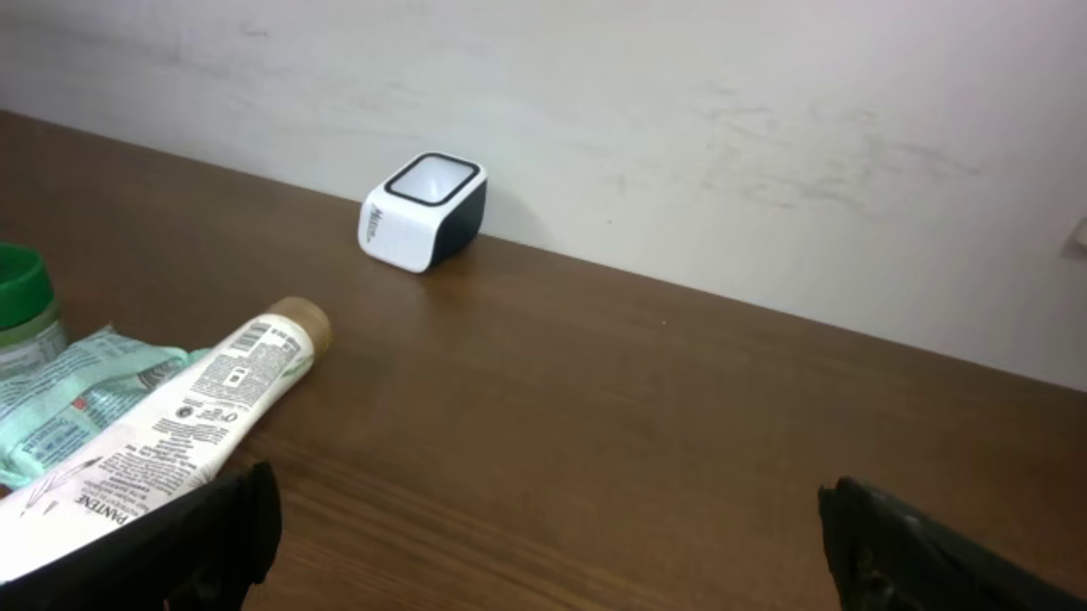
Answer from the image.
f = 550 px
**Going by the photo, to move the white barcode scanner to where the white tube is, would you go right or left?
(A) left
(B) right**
(A) left

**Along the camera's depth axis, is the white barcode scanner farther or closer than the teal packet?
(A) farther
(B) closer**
(A) farther

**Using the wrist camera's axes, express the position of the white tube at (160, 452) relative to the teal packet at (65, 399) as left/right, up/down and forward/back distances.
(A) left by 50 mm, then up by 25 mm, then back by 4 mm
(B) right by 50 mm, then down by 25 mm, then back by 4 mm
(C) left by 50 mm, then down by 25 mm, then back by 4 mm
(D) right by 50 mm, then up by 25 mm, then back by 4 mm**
(B) right by 50 mm, then down by 25 mm, then back by 4 mm

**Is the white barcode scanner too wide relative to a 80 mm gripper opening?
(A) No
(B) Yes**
(B) Yes

